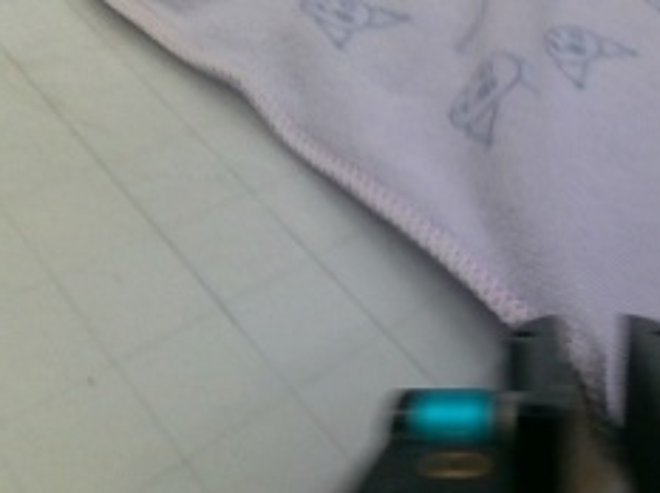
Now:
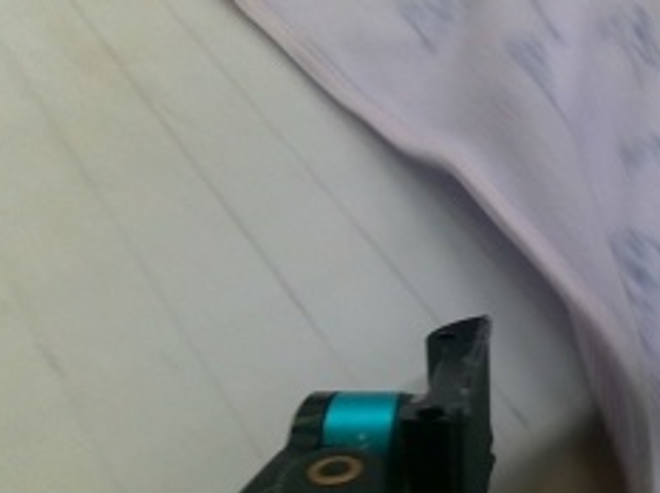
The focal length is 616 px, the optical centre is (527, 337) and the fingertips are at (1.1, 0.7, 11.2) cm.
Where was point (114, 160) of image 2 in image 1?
[22, 174]
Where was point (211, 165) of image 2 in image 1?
[127, 174]
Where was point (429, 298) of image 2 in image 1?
[365, 299]
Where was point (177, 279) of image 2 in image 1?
[96, 294]
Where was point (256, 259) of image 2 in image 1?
[182, 270]
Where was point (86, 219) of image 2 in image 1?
out of view
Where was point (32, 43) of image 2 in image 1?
out of view
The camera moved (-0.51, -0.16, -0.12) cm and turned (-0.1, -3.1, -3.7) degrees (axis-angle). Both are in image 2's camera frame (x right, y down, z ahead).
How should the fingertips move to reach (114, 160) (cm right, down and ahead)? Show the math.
In image 1: (22, 174)
Lens distortion: small
Corrected for the turn = (22, 174) rotated by (0.1, 3.1, 3.7) degrees = (86, 150)
Shift in x = 86 − 114 = -28 px
Pixels from centre = 86 − 527 = -441 px
Depth = (focal length × move right − pixels from centre × move ahead) / shift = (616 × (-0.51) − (-441) × (-0.12)) / (-28) = (-314.16 − 52.92) / (-28) = -367.08 / (-28) = 13.1 cm
Right of the camera = (x − centre x) × depth / focal length = (114 − 527) × 13.1 / 616 = -8.8 cm
Down from the camera = (y − centre y) × depth / focal length = (160 − 337) × 13.1 / 616 = -3.8 cm
From the fingertips = (right, down, depth) − fingertips = (-8.8, -3.8, 13.1) − (1.1, 0.7, 11.2) = (-9.9, -4.5, 1.9) cm
Between the fingers? no
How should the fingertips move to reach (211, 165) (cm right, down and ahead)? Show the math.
In image 1: (127, 174)
Lens distortion: small
Corrected for the turn = (127, 174) rotated by (0.1, 3.1, 3.7) degrees = (183, 154)
Shift in x = 183 − 211 = -28 px
Pixels from centre = 183 − 527 = -344 px
Depth = (focal length × move right − pixels from centre × move ahead) / shift = (616 × (-0.51) − (-344) × (-0.12)) / (-28) = (-314.16 − 41.28) / (-28) = -355.44 / (-28) = 12.7 cm
Right of the camera = (x − centre x) × depth / focal length = (211 − 527) × 12.7 / 616 = -6.5 cm
Down from the camera = (y − centre y) × depth / focal length = (165 − 337) × 12.7 / 616 = -3.5 cm
From the fingertips = (right, down, depth) − fingertips = (-6.5, -3.5, 12.7) − (1.1, 0.7, 11.2) = (-7.6, -4.2, 1.5) cm
Between the fingers? no
